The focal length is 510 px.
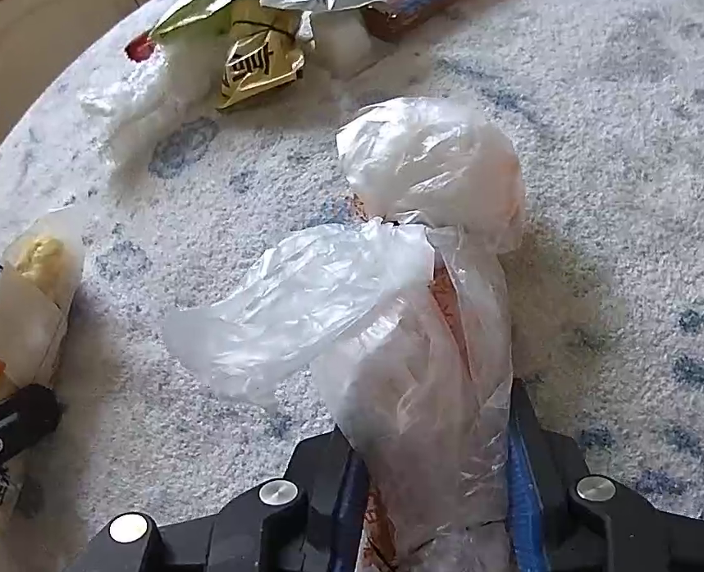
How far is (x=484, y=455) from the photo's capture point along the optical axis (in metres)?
0.106

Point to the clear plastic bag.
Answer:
(418, 300)

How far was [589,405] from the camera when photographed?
116 millimetres

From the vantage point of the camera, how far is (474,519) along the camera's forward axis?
0.105 metres

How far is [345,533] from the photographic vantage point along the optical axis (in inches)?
3.01

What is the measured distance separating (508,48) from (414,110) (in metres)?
0.098

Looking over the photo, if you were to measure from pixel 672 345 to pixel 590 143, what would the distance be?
0.078m

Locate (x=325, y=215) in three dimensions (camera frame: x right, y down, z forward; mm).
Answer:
(-9, -24, 174)

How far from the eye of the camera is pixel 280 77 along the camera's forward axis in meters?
0.206

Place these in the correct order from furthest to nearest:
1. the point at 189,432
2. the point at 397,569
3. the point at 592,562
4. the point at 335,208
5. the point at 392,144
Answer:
the point at 335,208 → the point at 189,432 → the point at 392,144 → the point at 397,569 → the point at 592,562

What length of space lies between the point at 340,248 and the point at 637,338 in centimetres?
8.2

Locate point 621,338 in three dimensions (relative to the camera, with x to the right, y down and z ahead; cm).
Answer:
(7.1, 1.5, 12.1)

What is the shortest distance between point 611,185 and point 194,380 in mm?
148

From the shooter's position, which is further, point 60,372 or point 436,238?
point 60,372

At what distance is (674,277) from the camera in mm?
123

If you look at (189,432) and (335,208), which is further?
(335,208)

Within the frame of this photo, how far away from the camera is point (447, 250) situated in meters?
0.120

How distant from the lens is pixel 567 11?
0.653 feet
